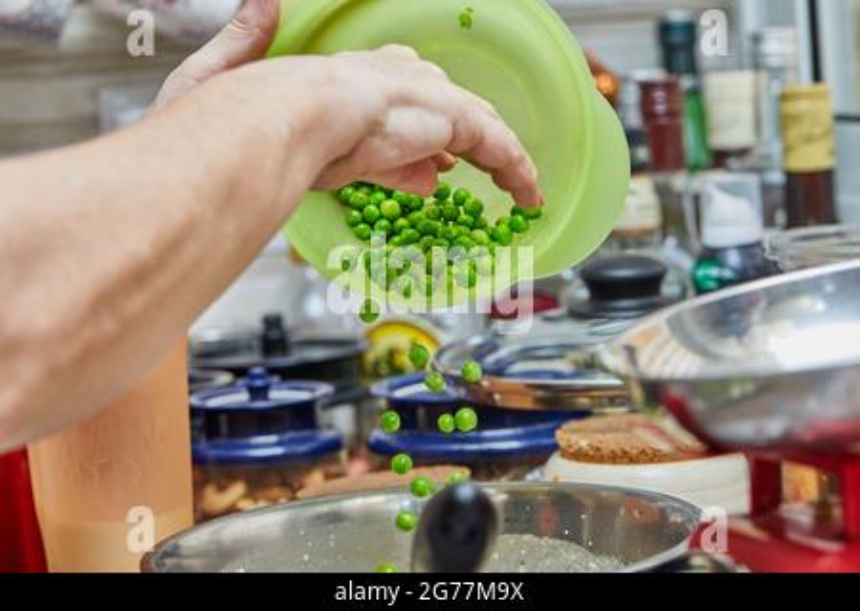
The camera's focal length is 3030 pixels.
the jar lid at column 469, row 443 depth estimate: 1.6m.
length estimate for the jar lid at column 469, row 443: 0.1m.
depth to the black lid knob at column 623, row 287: 1.7m.
